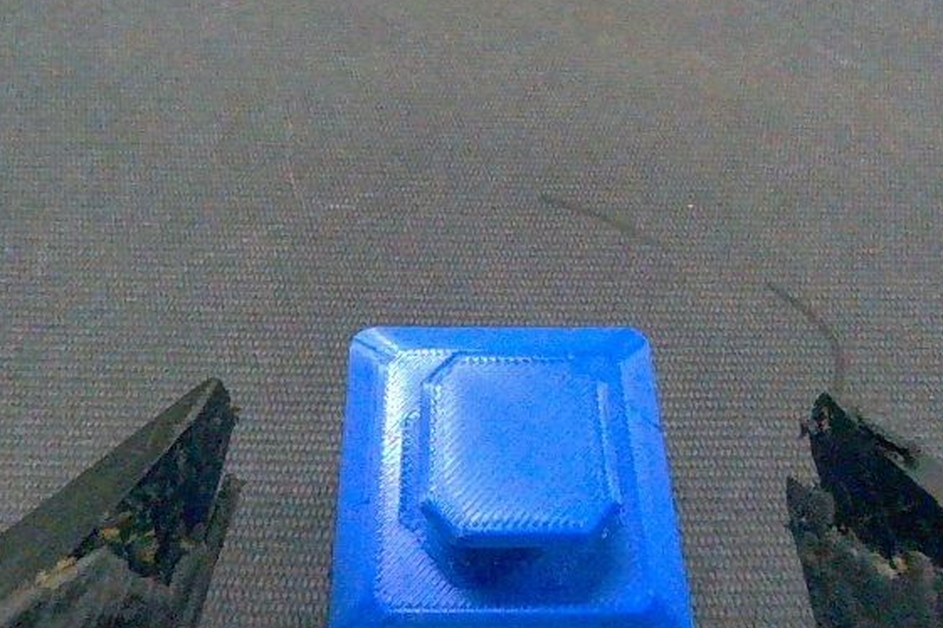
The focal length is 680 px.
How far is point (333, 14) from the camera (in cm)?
25.3
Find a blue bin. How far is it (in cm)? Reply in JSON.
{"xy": [508, 521], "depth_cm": 6.9}
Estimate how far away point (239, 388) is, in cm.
16.6
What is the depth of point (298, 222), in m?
0.195
